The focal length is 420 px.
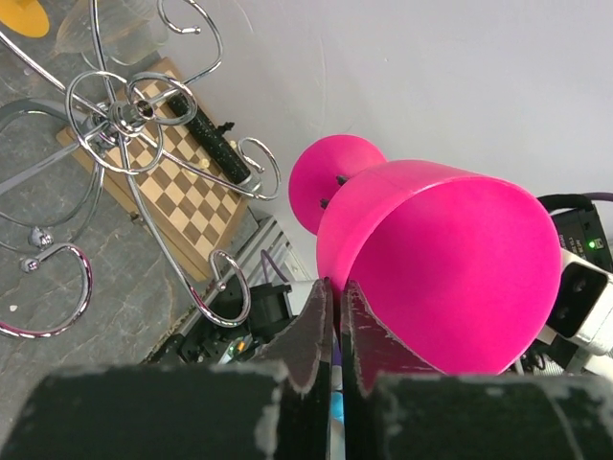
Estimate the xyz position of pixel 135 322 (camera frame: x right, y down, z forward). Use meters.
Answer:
(-0.228, 0.124, 0.578)

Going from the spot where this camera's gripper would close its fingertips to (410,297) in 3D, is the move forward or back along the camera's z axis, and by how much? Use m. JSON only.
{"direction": "forward", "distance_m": 0.039}

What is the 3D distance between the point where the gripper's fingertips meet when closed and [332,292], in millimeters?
21

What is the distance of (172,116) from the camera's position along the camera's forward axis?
2.389 ft

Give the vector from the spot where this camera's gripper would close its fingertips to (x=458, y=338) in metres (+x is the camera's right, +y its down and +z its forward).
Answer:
(0.051, 0.026, 0.018)

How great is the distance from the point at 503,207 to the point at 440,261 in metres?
0.043

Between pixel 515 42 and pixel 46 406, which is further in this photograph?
pixel 515 42

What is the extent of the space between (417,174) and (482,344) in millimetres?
74

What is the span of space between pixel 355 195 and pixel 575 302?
15.7 centimetres

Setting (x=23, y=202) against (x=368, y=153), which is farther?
(x=23, y=202)

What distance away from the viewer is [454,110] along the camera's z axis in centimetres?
72.7

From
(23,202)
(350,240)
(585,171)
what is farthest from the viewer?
(585,171)

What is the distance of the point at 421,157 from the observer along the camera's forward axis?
0.787m

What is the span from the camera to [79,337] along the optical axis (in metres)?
0.511

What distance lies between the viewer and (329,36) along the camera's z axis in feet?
2.391

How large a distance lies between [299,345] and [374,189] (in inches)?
3.15

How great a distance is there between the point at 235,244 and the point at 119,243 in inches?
9.71

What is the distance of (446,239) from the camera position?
0.189 m

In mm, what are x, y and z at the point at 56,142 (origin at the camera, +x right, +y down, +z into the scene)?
(-318, -112, 559)

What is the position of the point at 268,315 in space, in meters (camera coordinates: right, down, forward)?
(-0.054, 0.126, 0.618)

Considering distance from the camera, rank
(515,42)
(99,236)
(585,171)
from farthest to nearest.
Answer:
(585,171) → (515,42) → (99,236)

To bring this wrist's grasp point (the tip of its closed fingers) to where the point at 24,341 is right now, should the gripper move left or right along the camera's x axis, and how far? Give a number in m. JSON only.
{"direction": "left", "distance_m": 0.307}

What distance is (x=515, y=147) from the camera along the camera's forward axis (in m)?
0.725

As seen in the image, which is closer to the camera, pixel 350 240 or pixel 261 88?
pixel 350 240

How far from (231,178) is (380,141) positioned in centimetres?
29.3

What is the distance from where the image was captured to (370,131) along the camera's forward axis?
2.595ft

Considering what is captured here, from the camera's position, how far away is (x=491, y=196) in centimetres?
15.7
